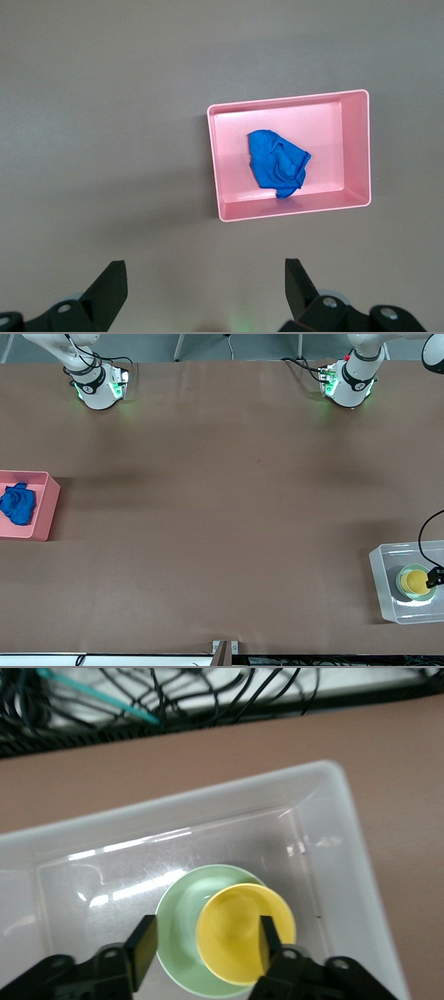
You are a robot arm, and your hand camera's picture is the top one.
Determine if the end effector, advanced 570 mm along its pointing direction, would still be short of the pink bin located at (215, 167).
A. Yes B. No
B. No
From the end effector's own viewpoint, up or down to point at the pink bin located at (215, 167)?
A. down B. up
B. up
